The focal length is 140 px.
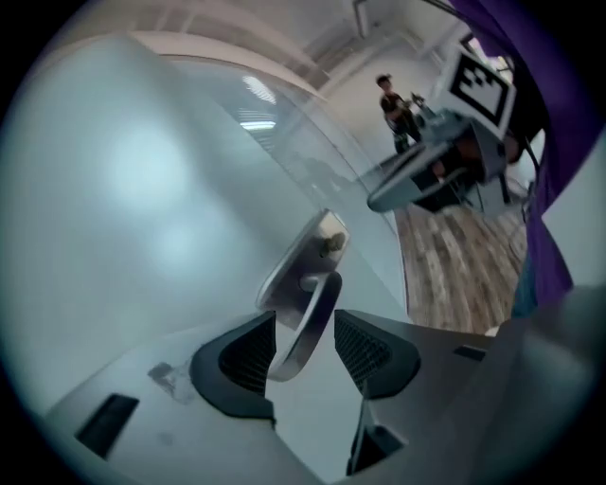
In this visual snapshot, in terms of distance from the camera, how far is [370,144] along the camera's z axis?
1.483 meters

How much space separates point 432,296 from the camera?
512mm

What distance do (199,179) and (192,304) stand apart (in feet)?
0.654

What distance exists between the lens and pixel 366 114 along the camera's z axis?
4.135 feet

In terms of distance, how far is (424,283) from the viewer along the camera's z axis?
0.591 meters

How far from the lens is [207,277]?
6.78 inches

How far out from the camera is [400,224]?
1.168m

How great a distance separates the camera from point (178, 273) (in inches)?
5.87

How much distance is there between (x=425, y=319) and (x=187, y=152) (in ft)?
3.039

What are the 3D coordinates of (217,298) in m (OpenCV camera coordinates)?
(-0.118, 0.078, 0.169)

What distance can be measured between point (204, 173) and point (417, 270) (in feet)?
3.261

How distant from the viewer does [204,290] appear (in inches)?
6.43

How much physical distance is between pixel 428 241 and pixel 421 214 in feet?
1.373

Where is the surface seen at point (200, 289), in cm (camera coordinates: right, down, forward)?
(-13.8, 6.3, 16.0)

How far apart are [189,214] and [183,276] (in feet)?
0.301

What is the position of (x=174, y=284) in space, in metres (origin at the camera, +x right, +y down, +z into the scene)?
(-0.165, 0.055, 0.141)

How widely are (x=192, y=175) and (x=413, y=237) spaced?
1.242m

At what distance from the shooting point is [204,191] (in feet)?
0.662
